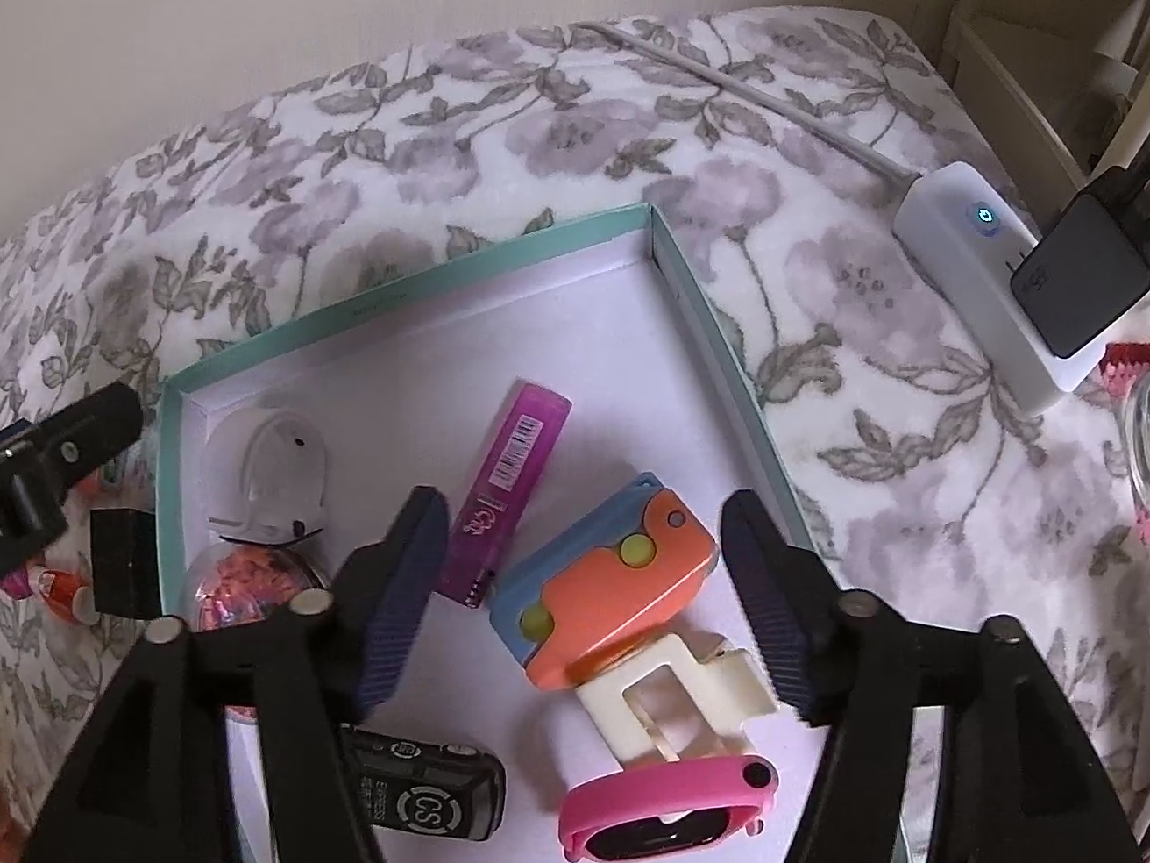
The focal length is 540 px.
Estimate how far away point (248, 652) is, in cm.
6.2
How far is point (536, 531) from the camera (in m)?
0.179
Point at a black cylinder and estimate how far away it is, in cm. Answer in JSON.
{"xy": [430, 794], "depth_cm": 11.5}
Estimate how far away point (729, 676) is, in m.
0.126
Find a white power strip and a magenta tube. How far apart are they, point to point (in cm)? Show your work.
White power strip: at (976, 281), depth ≈ 18.0 cm
Magenta tube: at (505, 491), depth ≈ 17.5 cm
Offset across the image ≈ 20.6 cm
Depth offset = 18.0 − 17.5 = 0.5 cm
Total distance = √(offset across the image² + depth offset²) = √(20.6² + 0.5²) = 20.6 cm
